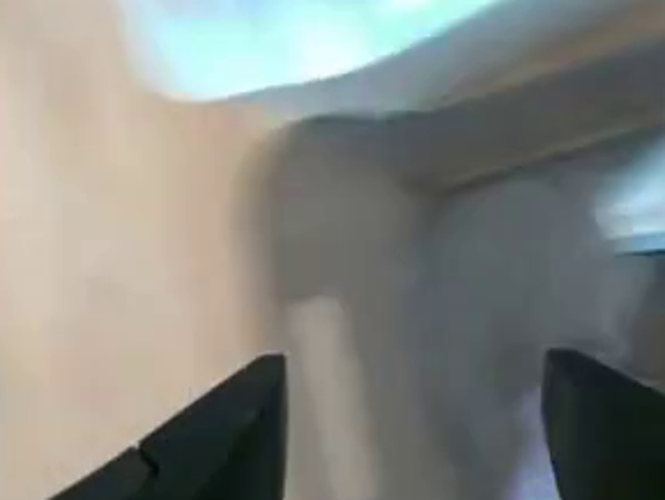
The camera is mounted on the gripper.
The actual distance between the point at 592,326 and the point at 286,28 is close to 13.4 cm.
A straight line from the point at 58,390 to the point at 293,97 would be 18.7 cm long.
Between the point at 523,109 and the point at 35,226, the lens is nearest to the point at 523,109.
